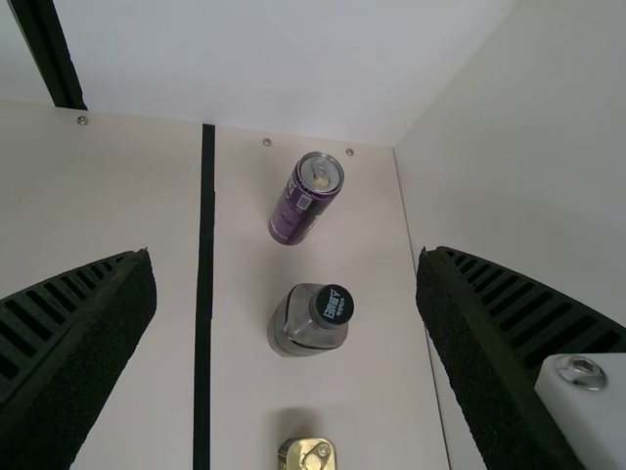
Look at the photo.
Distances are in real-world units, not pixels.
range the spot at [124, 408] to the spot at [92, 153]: 0.326 meters.
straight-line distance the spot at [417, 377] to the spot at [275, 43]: 0.473 meters.
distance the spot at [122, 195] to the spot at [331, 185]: 0.280 meters.
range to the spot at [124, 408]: 0.411 meters.
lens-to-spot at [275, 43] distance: 0.462 meters.
